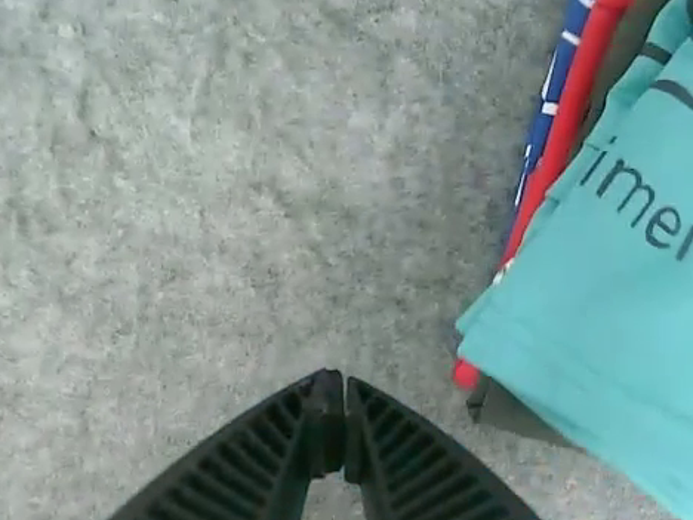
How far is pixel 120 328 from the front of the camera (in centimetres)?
25.9

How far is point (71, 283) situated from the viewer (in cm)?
25.5

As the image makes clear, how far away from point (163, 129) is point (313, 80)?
0.189 ft

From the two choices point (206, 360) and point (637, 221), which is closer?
point (637, 221)

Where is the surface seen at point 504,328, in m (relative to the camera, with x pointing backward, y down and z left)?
(-0.206, 0.021, -0.049)

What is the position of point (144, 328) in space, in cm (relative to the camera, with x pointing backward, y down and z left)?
(-26.0, 2.6, 7.7)

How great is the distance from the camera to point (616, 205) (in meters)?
0.203

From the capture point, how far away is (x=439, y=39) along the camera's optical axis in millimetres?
251

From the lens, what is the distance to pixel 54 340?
0.849 feet

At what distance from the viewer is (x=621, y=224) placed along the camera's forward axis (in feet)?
0.666

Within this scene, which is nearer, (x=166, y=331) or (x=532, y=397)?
(x=532, y=397)

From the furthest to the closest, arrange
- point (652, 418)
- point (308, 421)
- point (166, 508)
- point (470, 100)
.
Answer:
point (470, 100) → point (652, 418) → point (308, 421) → point (166, 508)

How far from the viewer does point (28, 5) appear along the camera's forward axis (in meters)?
0.240

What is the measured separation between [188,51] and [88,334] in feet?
0.367

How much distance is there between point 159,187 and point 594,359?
0.536 feet

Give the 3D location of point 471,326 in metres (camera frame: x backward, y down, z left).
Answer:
(-0.209, 0.021, -0.039)

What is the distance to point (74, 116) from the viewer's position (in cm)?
24.7

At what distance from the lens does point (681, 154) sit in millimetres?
202

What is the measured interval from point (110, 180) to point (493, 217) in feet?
0.477

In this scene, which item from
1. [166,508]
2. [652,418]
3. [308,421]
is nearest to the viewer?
[166,508]

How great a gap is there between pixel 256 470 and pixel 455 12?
0.201m

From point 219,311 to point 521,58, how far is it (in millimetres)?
150

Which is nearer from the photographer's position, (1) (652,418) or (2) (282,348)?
(1) (652,418)
